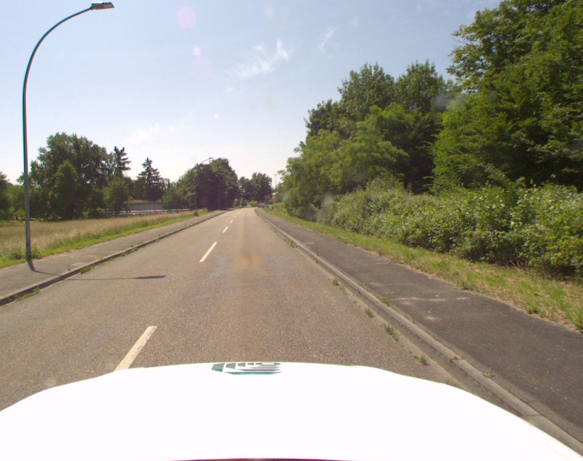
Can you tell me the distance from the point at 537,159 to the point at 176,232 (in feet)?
66.2

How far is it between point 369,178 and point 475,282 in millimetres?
22509

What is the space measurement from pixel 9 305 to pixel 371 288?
6064 mm

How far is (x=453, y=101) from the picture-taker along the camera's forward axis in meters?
31.3

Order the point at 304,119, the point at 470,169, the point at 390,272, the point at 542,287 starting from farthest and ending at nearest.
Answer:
the point at 304,119 → the point at 470,169 → the point at 390,272 → the point at 542,287

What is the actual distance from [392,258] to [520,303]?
430cm

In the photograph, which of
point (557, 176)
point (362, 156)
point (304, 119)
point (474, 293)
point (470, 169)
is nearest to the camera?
point (474, 293)

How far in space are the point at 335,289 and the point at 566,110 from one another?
18.1m

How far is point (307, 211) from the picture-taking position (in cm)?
3820

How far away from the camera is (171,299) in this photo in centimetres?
672

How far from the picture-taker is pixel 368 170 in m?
31.0

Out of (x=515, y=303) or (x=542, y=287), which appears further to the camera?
(x=542, y=287)

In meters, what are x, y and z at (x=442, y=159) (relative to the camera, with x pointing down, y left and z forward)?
(-5.13, -10.68, 31.95)

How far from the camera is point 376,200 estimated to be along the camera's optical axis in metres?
23.0

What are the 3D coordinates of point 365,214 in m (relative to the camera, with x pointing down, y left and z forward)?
(-0.86, -3.57, 21.85)

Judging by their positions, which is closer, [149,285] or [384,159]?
[149,285]

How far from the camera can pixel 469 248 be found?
38.4 ft

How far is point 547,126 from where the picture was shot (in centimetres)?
2178

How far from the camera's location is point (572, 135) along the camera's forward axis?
64.4ft

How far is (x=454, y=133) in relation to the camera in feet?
102

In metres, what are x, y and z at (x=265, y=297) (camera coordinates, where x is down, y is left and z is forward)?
(1.06, 0.47, 6.92)

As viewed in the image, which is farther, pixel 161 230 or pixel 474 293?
pixel 161 230

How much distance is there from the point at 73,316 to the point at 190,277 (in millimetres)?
3043
